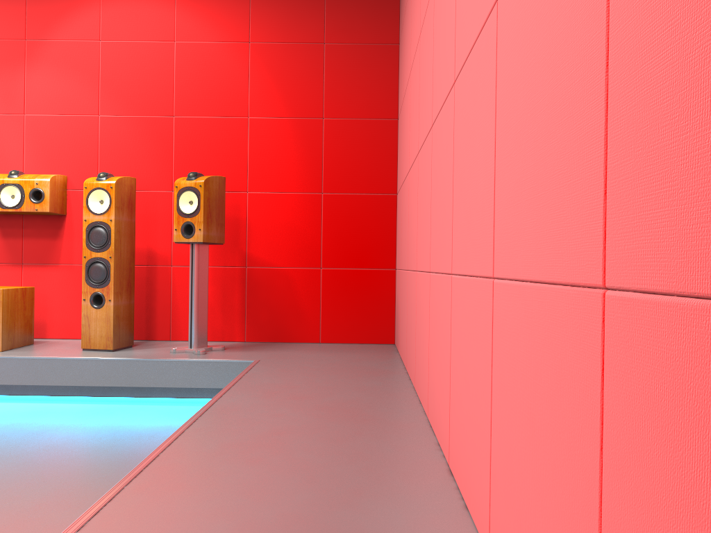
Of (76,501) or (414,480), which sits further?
(76,501)

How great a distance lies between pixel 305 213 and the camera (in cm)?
410

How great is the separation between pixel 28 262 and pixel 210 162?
139 centimetres

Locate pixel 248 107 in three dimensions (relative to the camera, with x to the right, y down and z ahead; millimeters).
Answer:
(-716, -1058, 4107)

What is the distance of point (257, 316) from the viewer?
411cm

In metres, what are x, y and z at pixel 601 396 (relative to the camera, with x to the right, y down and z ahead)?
(0.24, 0.13, 0.60)

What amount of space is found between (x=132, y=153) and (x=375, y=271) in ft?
5.93

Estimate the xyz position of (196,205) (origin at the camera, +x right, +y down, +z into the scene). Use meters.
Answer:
(-0.92, -0.35, 3.55)

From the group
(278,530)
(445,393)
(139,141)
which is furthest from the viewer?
(139,141)

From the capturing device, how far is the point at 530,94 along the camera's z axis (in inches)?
34.3

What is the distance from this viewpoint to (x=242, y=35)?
13.5 ft

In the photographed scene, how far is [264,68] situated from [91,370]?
7.20 ft

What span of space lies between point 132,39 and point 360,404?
3.11 metres

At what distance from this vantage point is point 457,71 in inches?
61.3

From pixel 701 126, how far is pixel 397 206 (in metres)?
3.64

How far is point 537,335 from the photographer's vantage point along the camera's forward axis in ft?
2.69

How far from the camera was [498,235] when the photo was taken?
1.06 meters

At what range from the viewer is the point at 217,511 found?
50.9 inches

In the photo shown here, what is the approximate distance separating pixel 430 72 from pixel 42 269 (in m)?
3.14

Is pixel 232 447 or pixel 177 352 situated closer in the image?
pixel 232 447

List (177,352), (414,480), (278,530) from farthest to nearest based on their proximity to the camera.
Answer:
(177,352), (414,480), (278,530)

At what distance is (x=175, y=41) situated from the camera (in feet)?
13.5

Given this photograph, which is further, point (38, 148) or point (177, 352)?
point (38, 148)
